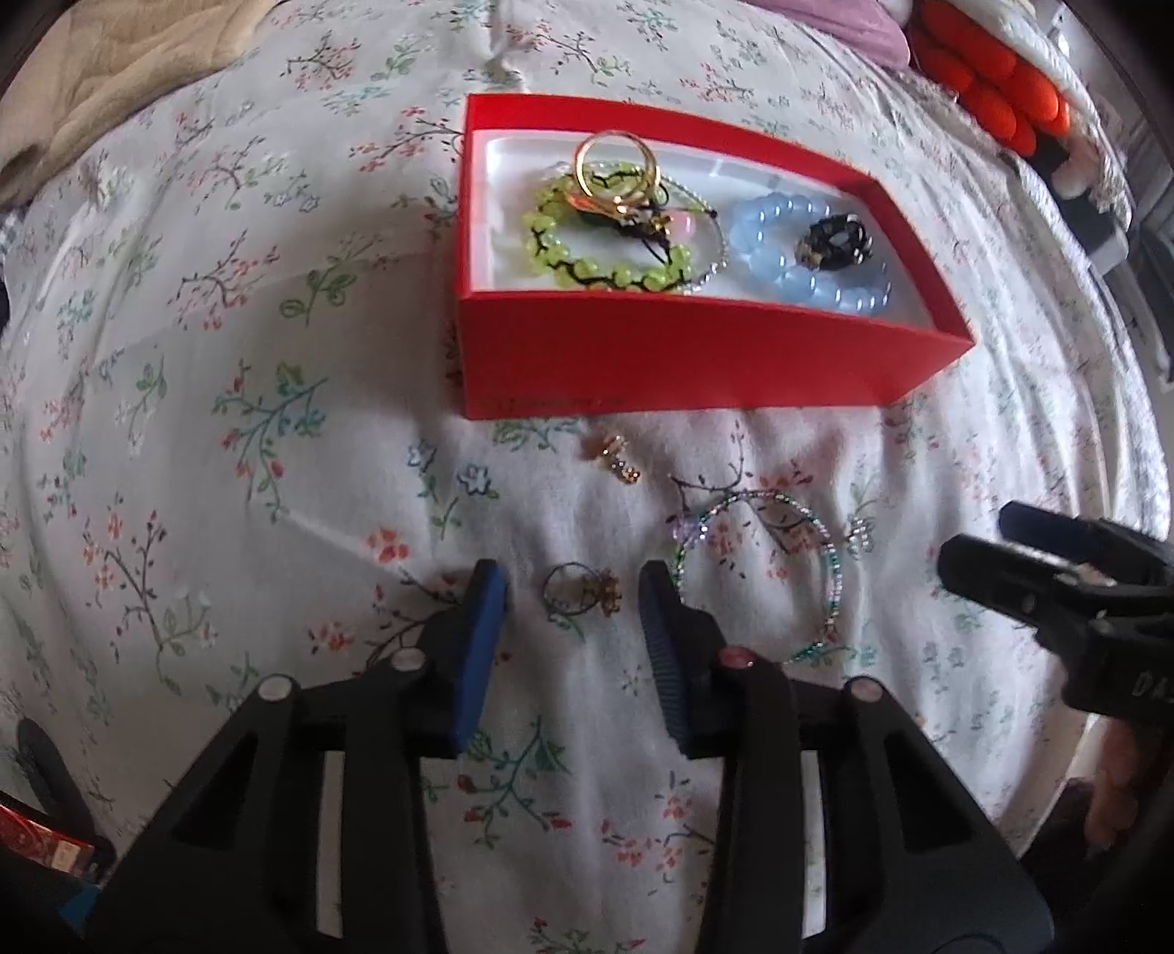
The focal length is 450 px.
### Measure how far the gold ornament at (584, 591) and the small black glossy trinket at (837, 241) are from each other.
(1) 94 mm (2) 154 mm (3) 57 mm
2

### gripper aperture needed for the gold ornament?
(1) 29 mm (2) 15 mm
2

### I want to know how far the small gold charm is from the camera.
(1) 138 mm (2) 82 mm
1

